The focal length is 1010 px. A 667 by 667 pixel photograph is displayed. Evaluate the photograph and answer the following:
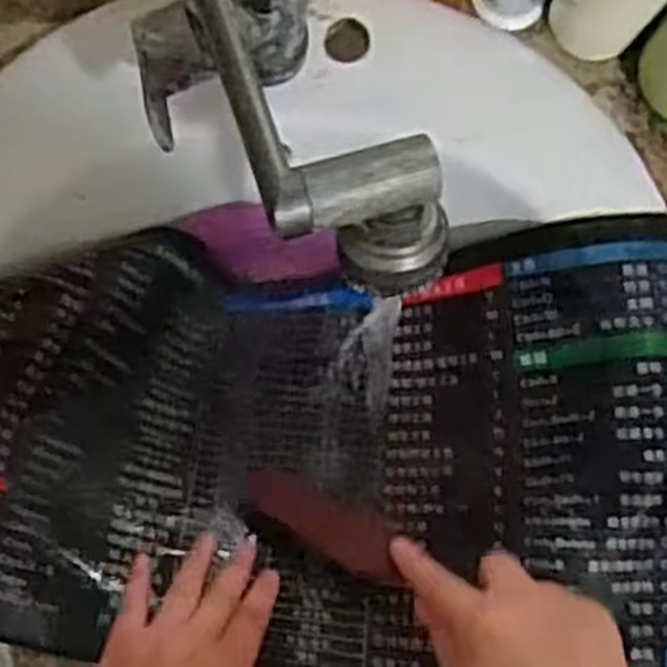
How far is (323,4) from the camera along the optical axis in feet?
2.152

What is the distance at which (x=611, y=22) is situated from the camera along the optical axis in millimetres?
630

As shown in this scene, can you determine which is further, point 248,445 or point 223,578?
point 248,445

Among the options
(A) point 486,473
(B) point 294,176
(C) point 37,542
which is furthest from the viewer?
(A) point 486,473

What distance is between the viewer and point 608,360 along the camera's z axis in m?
0.622

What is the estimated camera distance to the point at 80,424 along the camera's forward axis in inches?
23.84

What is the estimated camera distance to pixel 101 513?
1.950 feet

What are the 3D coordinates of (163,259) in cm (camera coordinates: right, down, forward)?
(-11.2, -4.8, 66.7)

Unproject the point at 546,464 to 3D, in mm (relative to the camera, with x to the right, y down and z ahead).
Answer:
(127, 79, 614)

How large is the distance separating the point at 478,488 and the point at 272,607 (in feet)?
0.486

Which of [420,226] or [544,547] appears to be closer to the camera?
[420,226]

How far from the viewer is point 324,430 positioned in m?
0.656

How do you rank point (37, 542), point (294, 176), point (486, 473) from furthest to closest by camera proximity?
1. point (486, 473)
2. point (37, 542)
3. point (294, 176)

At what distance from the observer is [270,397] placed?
66.7cm

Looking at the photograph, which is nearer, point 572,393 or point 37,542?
point 37,542

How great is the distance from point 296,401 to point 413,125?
190 mm

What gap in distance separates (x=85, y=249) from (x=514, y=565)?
331 millimetres

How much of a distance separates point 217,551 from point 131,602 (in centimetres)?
6.1

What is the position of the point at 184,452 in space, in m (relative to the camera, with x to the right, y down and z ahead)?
(-0.095, 0.076, 0.635)

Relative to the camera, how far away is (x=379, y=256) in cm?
44.4

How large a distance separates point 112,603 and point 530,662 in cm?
23.0

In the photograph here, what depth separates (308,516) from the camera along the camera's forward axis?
614 mm

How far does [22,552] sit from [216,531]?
0.374 feet
